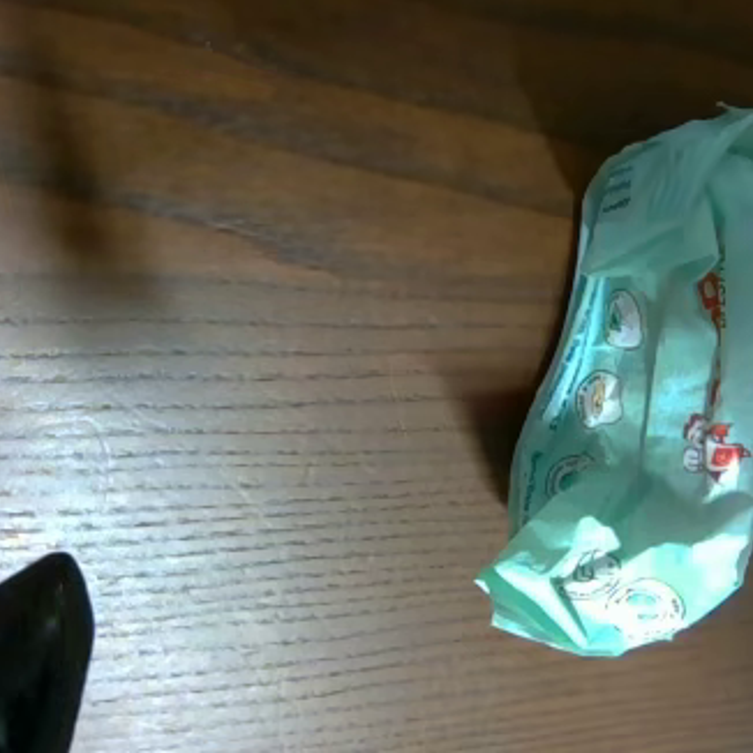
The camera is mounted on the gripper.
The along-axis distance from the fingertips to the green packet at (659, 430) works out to 5.1cm.
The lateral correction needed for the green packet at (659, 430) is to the right.
